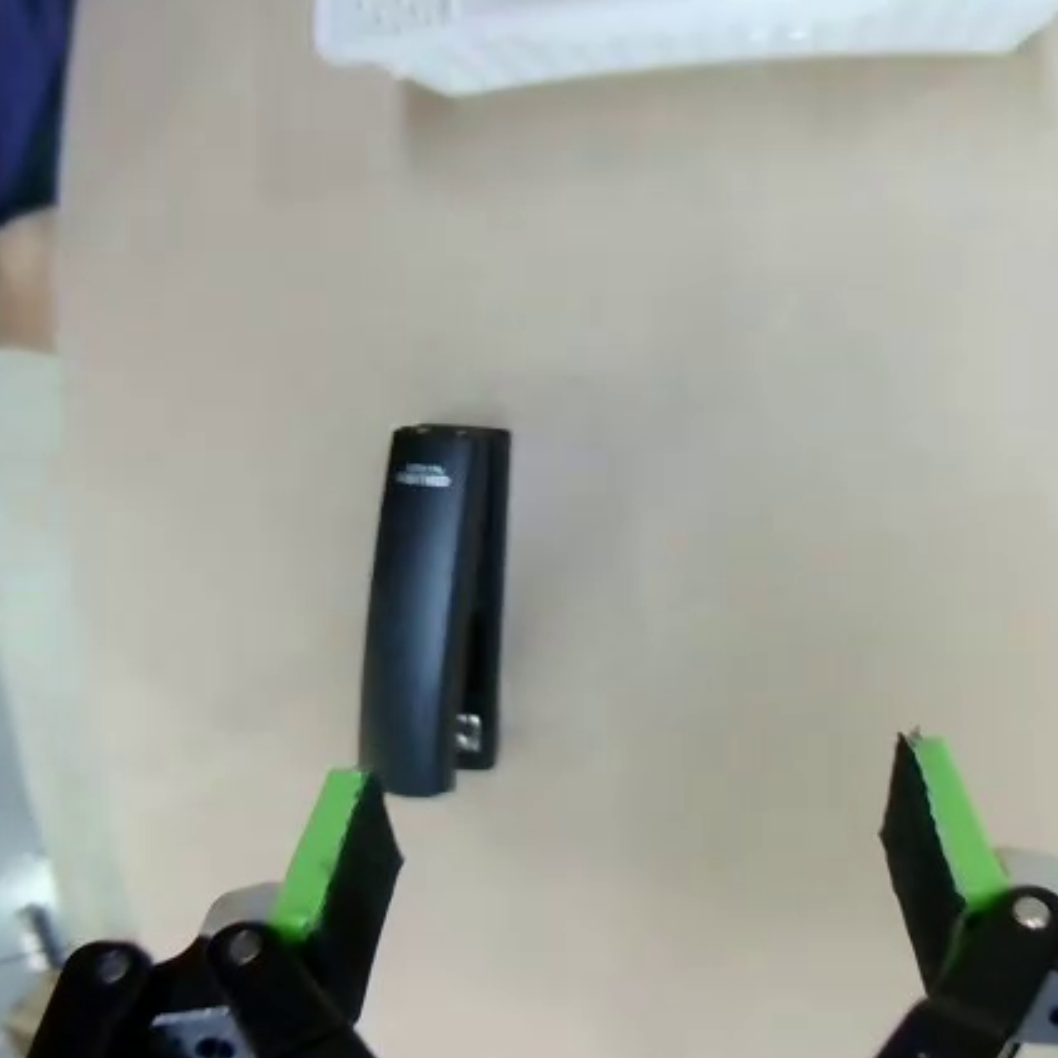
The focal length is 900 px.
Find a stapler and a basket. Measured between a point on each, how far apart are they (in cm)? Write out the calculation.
Stapler: at (437, 602), depth ≈ 26.6 cm
Basket: at (517, 28), depth ≈ 21.6 cm
Offset across the image ≈ 15.7 cm
Depth offset = 26.6 - 21.6 = 5.0 cm
Straight-line distance = sqrt(offset across the image^2 + depth offset^2) = sqrt(15.7^2 + 5.0^2) = 16.5 cm
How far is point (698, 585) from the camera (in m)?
0.30
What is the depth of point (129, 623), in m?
0.35
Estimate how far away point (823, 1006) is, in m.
0.31
